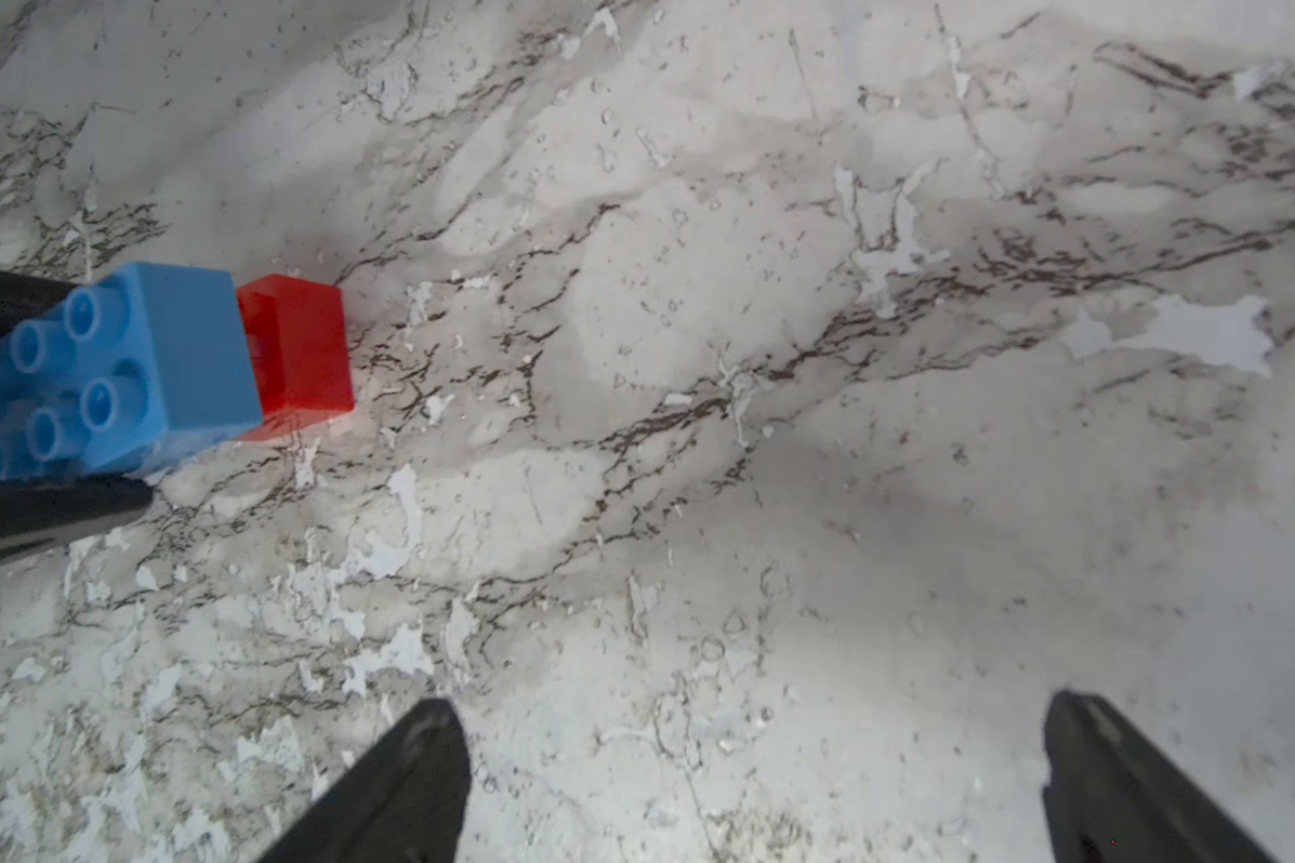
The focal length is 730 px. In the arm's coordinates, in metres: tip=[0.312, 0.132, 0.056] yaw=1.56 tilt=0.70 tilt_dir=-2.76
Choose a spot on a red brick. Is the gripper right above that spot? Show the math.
Red brick: pixel (302, 350)
Where the gripper would land: (821, 655)
Error right in the picture ≈ -0.122 m
Error up in the picture ≈ 0.059 m
Picture right, in the arm's axes = (cos(yaw), sin(yaw)) = (cos(1.56), sin(1.56)) = (0.011, 1.000)
Picture up, in the arm's axes = (-sin(yaw), cos(yaw)) = (-1.000, 0.011)
Move = error right × picture right + error up × picture up = -0.122 × (0.011, 1.000) + 0.059 × (-1.000, 0.011) = (-0.060, -0.121) m
Target = tip + move = (0.312, 0.132) + (-0.060, -0.121) = (0.252, 0.011) m
Length of the move = √((-0.060)² + (-0.121)²) = 0.135 m
Lined up (within 0.02 m)? 0.135 ≥ 0.02, so no
